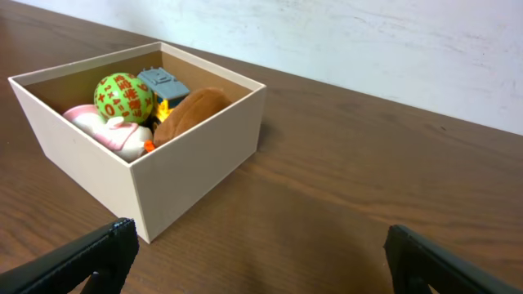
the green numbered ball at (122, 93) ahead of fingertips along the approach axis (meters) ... 0.222
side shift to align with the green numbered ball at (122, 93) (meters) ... 0.155 left
